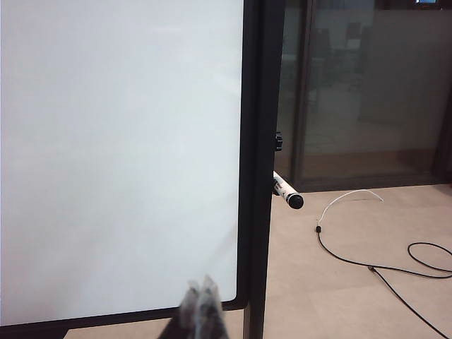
<question>On a centred gripper, which side is a bumper pad against the whiteboard at <120, 155> least needed, left or right?</question>
<answer>Right</answer>
<question>Is the part of the whiteboard at <120, 155> lost if only the left half of the frame is kept?</question>
<answer>No</answer>
